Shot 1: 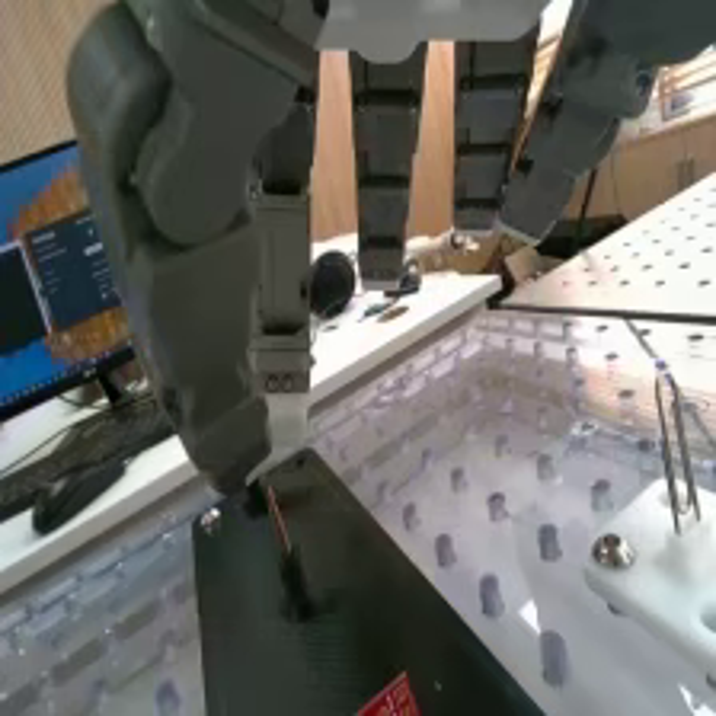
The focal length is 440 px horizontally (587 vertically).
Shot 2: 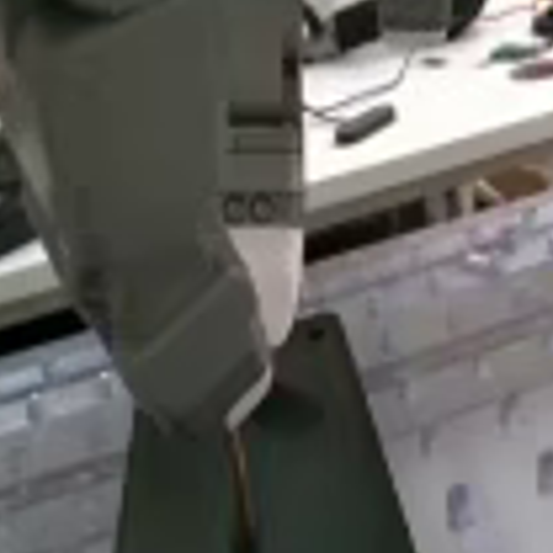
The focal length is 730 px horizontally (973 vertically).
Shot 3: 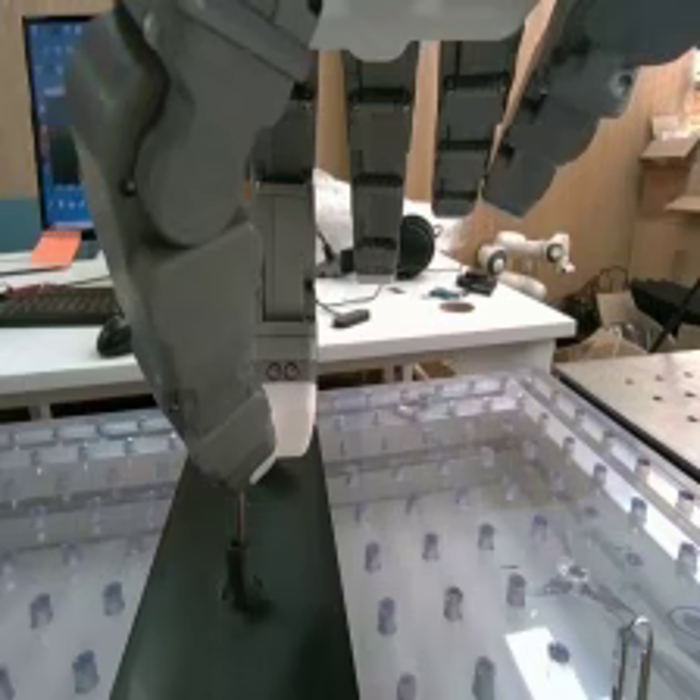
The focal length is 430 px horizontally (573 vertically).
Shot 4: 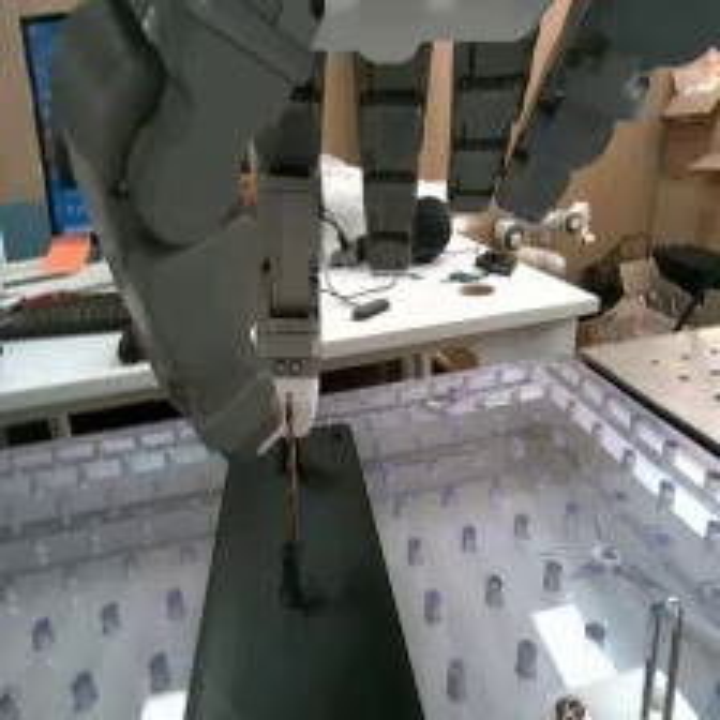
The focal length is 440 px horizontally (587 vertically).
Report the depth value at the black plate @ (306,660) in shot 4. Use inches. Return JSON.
{"result_in": 5.5}
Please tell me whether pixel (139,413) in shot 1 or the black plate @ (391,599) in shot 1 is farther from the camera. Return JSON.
{"result": "pixel (139,413) in shot 1"}
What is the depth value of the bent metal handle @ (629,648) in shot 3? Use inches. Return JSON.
{"result_in": 3.6}
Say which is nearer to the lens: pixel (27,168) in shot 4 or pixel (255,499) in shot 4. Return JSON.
{"result": "pixel (255,499) in shot 4"}
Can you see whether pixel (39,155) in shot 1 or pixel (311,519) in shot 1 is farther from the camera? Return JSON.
{"result": "pixel (39,155) in shot 1"}
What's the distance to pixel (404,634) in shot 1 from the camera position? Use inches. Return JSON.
{"result_in": 4.7}
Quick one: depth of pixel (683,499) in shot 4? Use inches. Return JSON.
{"result_in": 7.8}
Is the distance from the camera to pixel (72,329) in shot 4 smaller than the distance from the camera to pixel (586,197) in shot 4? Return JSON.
{"result": true}
